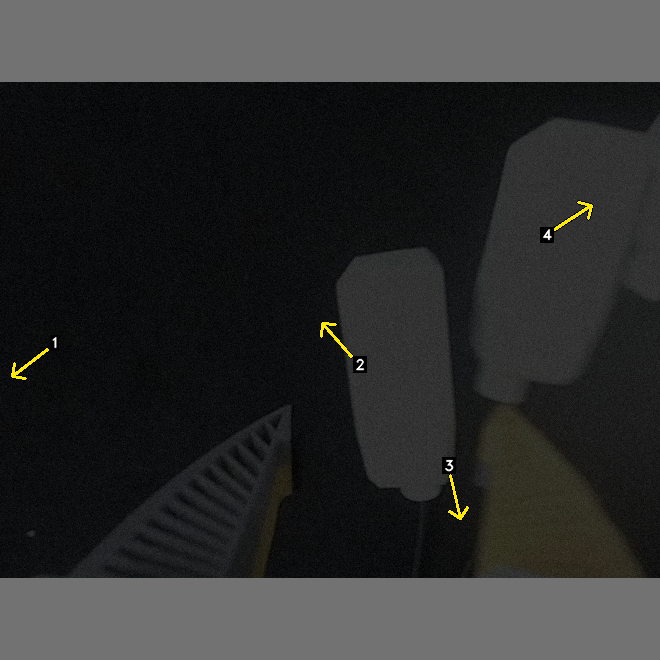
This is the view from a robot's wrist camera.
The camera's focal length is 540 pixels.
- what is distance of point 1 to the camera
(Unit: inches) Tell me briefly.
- Roughly 6.1 inches from the viewpoint.
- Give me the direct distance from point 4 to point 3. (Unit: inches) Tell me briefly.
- The distance is about 3.4 inches.
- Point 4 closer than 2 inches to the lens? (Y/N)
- N.
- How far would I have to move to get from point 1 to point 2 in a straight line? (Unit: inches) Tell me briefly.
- roughly 3.6 inches
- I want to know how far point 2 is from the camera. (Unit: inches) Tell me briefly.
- Around 5.6 inches.
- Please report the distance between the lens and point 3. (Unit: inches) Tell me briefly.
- 5.7 inches from the camera.
